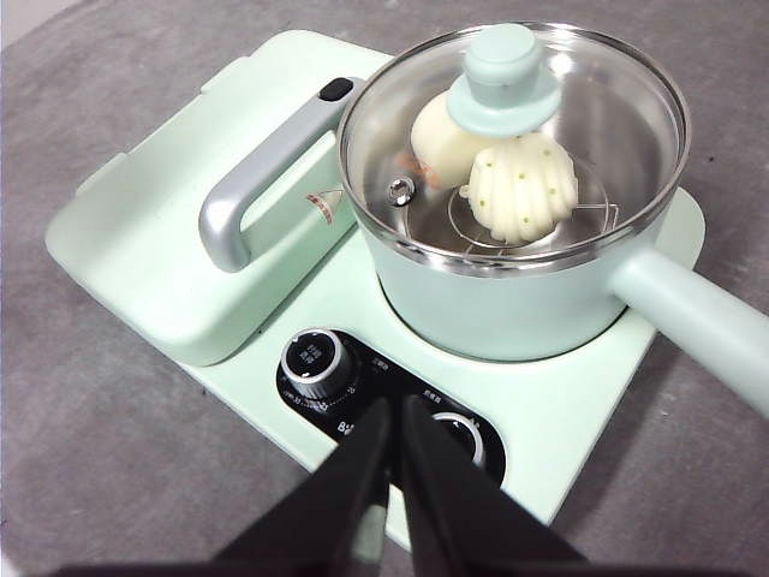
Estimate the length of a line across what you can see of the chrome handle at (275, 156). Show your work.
Real size ~ 11.4 cm
Endpoints: (210, 256), (317, 92)
Apparent size = sqrt((317 - 210)**2 + (256 - 92)**2) = 196 px
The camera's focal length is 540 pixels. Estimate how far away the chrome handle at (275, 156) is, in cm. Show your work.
Distance = focal length * real size / apparent size = 540 * 11.4 / 196 = 31.4 cm
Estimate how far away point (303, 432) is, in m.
0.280
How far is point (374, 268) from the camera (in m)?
0.331
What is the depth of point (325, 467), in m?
0.090
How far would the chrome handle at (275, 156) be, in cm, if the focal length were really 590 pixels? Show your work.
Distance = focal length * real size / apparent size = 590 * 11.4 / 196 = 34.3 cm
